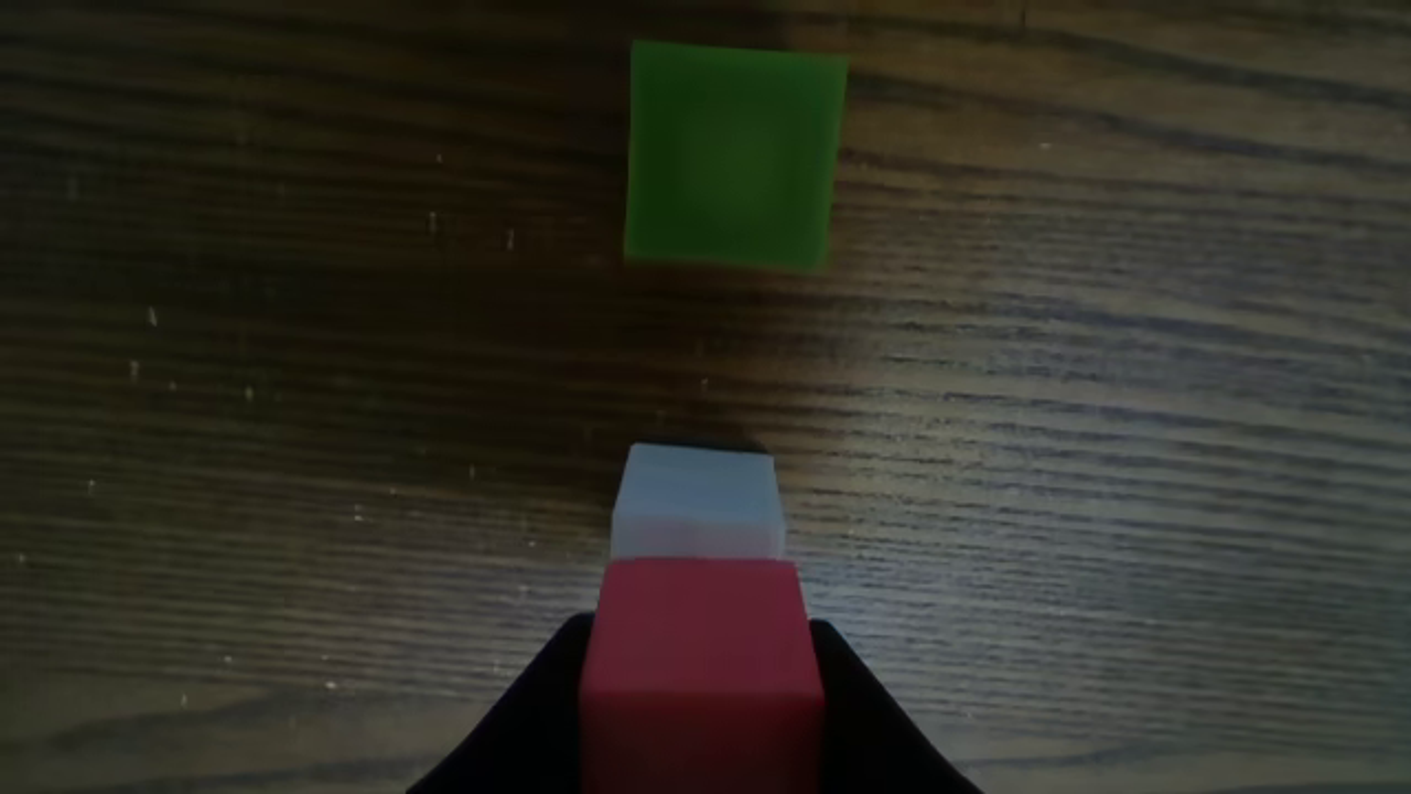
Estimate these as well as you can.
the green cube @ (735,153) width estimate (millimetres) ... 26
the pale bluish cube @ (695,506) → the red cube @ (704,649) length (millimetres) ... 30
